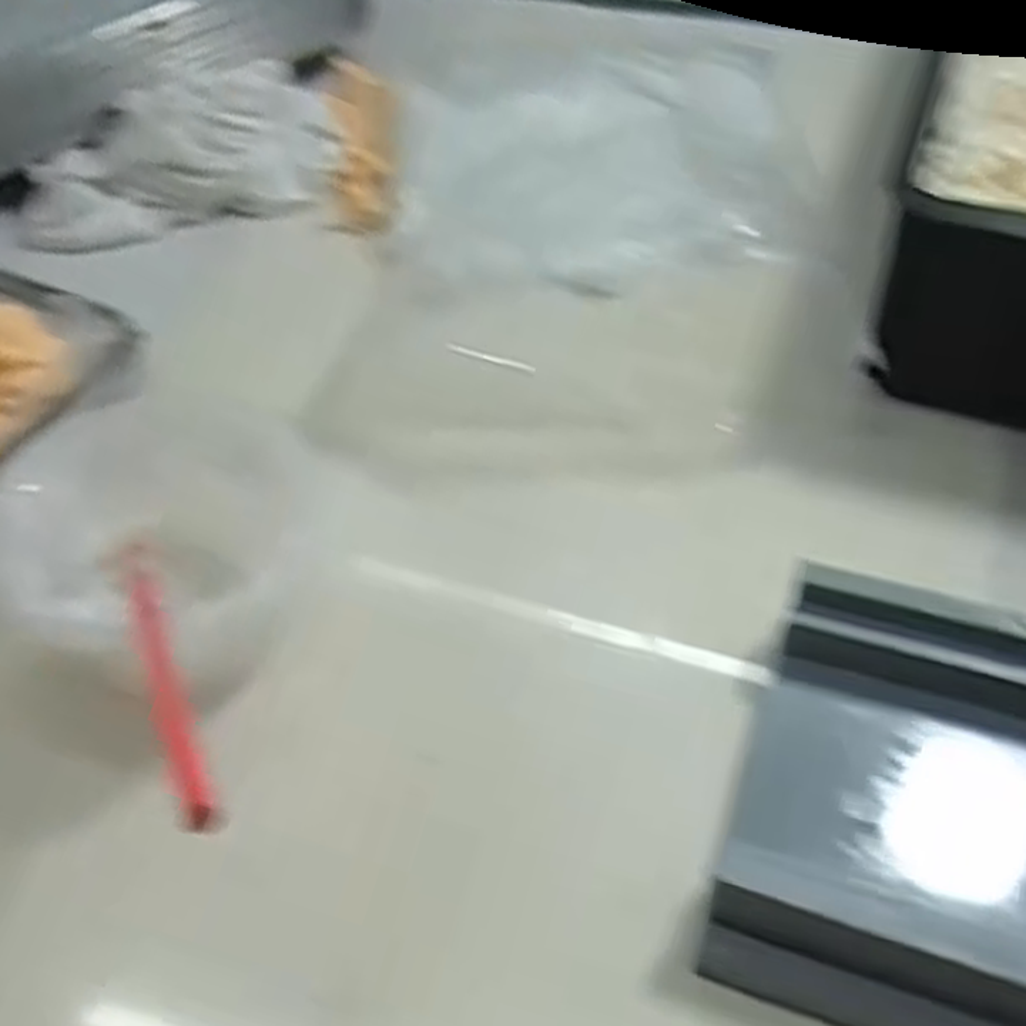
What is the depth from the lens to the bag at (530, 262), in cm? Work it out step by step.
Opposite edges: (315, 431), (761, 60)
Physical span across the line of sight ≈ 27.1 cm
Span in pixels = √((761 − 315)² + (431 − 60)²) = 580 px
Focal length ≈ 1090 px
Depth = focal length × physical span / span in pixels = 1090 × 27.1 / 580 = 50.9 cm
